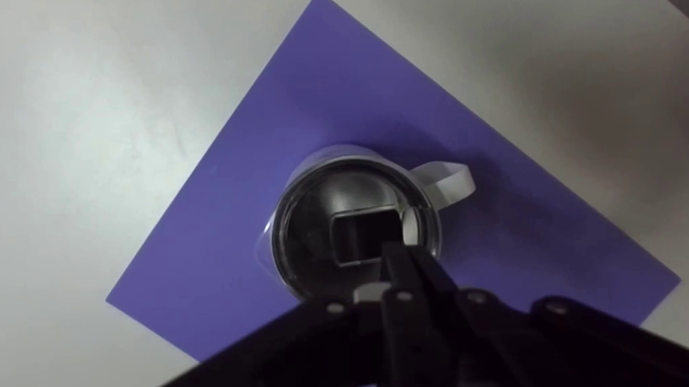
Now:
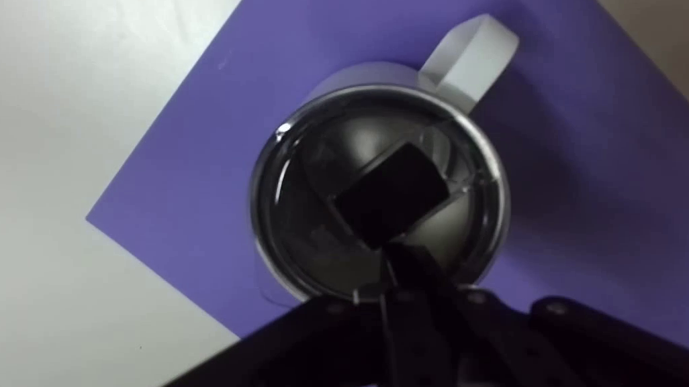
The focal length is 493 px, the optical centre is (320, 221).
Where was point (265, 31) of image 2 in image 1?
[244, 144]
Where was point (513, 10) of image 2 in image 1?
[414, 116]
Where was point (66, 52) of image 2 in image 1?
[91, 173]
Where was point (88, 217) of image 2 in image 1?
[107, 299]
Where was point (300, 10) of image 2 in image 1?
[268, 128]
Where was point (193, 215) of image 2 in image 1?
[195, 288]
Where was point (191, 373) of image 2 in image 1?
on the gripper
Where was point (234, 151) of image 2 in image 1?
[225, 233]
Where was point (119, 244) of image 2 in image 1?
[134, 320]
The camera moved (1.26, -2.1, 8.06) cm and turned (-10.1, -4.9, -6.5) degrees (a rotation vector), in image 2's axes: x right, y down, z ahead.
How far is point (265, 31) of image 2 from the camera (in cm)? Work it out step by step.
In image 1: (244, 144)
Lens distortion: small
Without the rotation = (244, 144) rotated by (10.1, 4.9, 6.5) degrees = (299, 47)
Parallax in x = 299 - 265 = 34 px
Pixels from centre = 299 - 320 = -21 px
Depth = (focal length · move right - pixels from centre · move ahead) / parallax = (493 · 1.26 - (-21) · 8.06) / 34 = (621.18 - (-169.26)) / 34 = 790.44 / 34 = 23.2 cm
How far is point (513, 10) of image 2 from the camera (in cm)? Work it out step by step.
In image 1: (414, 116)
Lens distortion: small
Without the rotation = (414, 116) rotated by (10.1, 4.9, 6.5) degrees = (482, 32)
Parallax in x = 482 - 513 = -31 px
Pixels from centre = 482 - 320 = 162 px
Depth = (focal length · move right - pixels from centre · move ahead) / parallax = (493 · 1.26 - 162 · 8.06) / (-31) = (621.18 - 1305.72) / (-31) = -684.54 / (-31) = 22.1 cm
